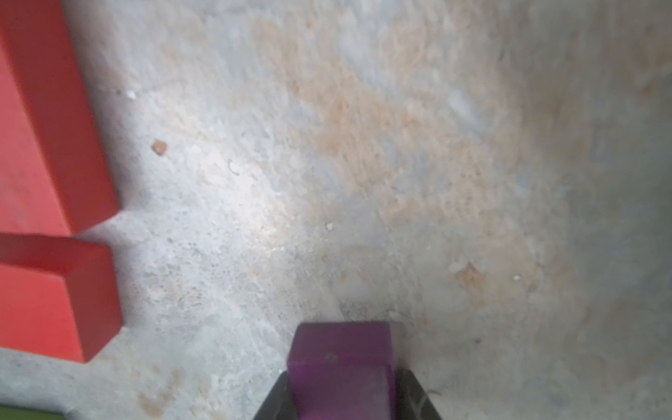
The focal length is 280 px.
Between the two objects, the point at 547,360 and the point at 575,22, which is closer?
the point at 575,22

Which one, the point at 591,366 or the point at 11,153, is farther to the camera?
the point at 591,366

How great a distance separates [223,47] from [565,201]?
0.09m

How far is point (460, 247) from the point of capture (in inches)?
3.11

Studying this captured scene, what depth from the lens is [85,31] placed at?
0.234ft

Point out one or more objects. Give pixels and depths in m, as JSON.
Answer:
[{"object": "small purple block", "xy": [345, 373], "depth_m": 0.077}]

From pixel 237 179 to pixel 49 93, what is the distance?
4.2cm

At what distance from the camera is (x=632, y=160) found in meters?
0.07

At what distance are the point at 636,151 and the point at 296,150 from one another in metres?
0.08

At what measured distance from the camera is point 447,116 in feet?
0.23

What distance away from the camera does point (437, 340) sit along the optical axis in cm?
9.0

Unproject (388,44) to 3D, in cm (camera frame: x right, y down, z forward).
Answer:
(1.2, -3.5, 6.5)

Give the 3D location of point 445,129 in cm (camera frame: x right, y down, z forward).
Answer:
(2.7, -1.8, 7.0)

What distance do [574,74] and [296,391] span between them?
10.2cm

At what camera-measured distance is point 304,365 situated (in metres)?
0.08

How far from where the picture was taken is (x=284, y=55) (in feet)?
0.22

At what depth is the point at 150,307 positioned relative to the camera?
0.10 metres
